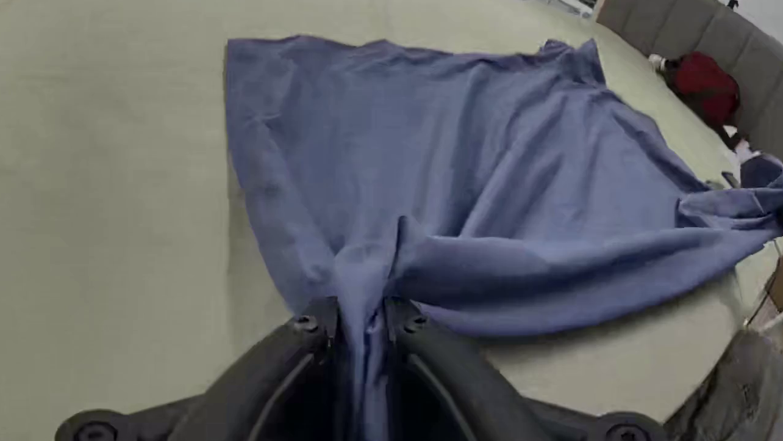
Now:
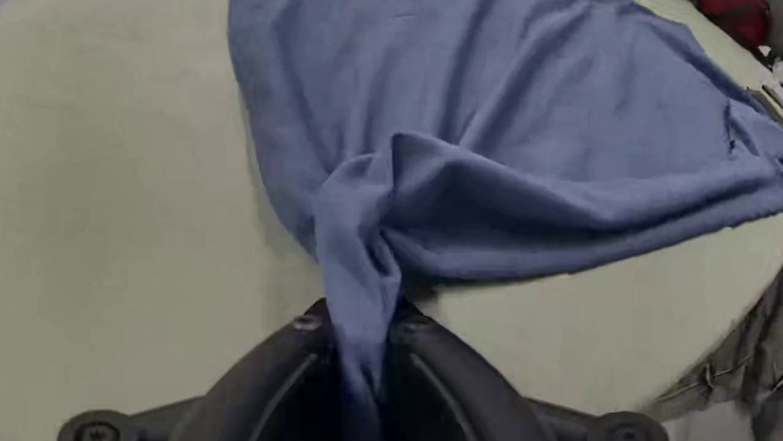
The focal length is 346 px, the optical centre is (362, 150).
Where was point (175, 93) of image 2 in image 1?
[169, 199]
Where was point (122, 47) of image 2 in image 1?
[108, 117]
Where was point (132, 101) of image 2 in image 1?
[124, 200]
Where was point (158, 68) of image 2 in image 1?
[149, 159]
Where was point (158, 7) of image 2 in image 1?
[144, 66]
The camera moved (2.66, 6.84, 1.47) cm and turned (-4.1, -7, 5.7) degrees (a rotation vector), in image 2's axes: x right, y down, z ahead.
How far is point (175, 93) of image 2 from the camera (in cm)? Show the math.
Same point in image 1: (169, 199)
Lens distortion: too large to triangulate
Depth ≈ 21.4 cm
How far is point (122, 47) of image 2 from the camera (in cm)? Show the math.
Same point in image 1: (108, 117)
Lens distortion: too large to triangulate
Depth ≈ 26.5 cm
